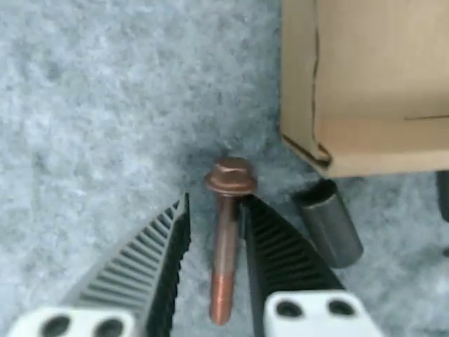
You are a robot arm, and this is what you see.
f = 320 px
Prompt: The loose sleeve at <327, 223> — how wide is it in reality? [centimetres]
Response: 1.7 centimetres

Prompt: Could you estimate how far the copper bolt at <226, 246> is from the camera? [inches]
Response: 5.0 inches

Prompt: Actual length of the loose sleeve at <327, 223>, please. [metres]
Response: 0.035 metres

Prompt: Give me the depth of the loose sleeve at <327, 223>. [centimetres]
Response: 12.3 centimetres

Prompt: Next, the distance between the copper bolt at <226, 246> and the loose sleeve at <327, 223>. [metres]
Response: 0.041 metres

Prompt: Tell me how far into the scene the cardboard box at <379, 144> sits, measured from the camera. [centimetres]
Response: 10.2 centimetres

